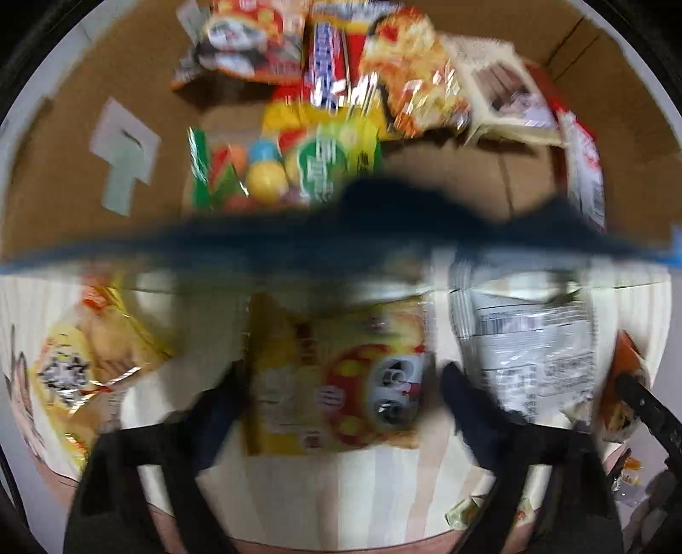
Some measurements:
- Which of the two, the point at (472,416) or the point at (406,322), is further from the camera?
= point at (406,322)
- Can you estimate how far the point at (160,131) is from the point at (154,330) (m)? No need to be exact. Leave out the unit.
= 0.11
- How far apart, point to point, are the point at (406,322) and the point at (390,396) (m)? No need to be exact. Leave out the unit.
= 0.03
- How far does the point at (160,131) lie from the point of view of this shot (m)? No need to be exact. Leave out the unit.
= 0.10
